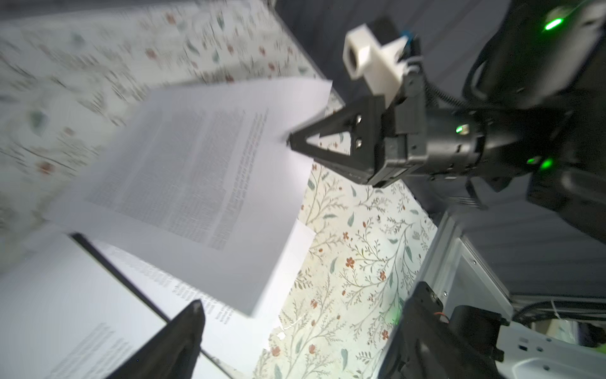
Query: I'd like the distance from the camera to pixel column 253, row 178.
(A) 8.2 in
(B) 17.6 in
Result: A
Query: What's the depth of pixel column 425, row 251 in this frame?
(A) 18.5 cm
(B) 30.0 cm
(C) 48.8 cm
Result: C
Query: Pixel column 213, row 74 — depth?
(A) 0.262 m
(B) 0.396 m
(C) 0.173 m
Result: B
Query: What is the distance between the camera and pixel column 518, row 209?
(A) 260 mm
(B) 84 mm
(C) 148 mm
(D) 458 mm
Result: D
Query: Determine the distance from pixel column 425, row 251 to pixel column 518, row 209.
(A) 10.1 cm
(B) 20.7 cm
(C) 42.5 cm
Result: B
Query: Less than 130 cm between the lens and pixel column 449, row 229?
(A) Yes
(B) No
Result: A
